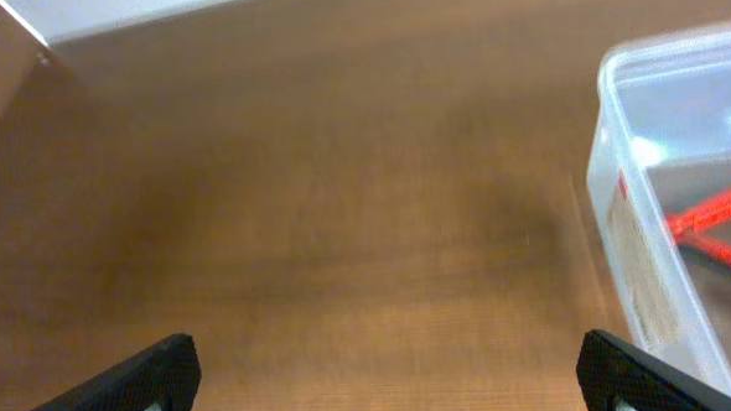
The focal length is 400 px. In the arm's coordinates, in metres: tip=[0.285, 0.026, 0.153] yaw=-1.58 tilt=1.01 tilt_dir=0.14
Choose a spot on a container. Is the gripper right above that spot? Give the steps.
Container: at (691, 135)
Where the gripper would land: (453, 409)
Error right in the picture ≈ 0.164 m
Error up in the picture ≈ 0.150 m
Picture right, in the arm's axes = (cos(yaw), sin(yaw)) = (cos(-1.58), sin(-1.58)) = (-0.009, -1.000)
Picture up, in the arm's axes = (-sin(yaw), cos(yaw)) = (1.000, -0.009)
Move = error right * picture right + error up * picture up = 0.164 * (-0.009, -1.000) + 0.150 * (1.000, -0.009) = (0.149, -0.165) m
Goal = tip + move = (0.285, 0.026) + (0.149, -0.165) = (0.434, -0.139) m
Length of the move = sqrt(0.149^2 + (-0.165)^2) = 0.222 m
Lined up (within 0.02 m)? 0.222 >= 0.02, so no
